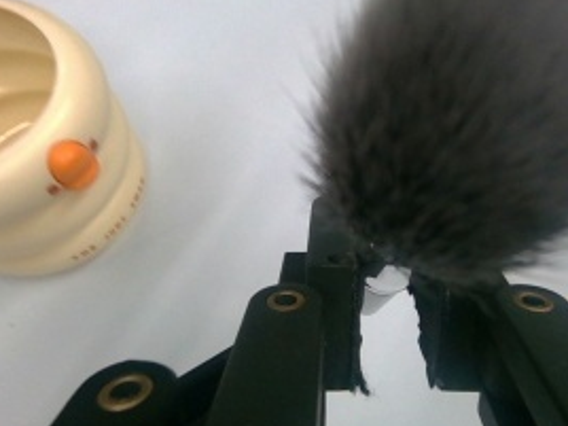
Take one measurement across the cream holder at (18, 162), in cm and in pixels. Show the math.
Real span: about 12.2 cm
Edges: (18, 3), (18, 274)
Apparent span = 274 - 3 = 271 px
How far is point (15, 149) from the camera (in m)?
0.161
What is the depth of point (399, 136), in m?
0.068
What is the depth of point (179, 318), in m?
0.240
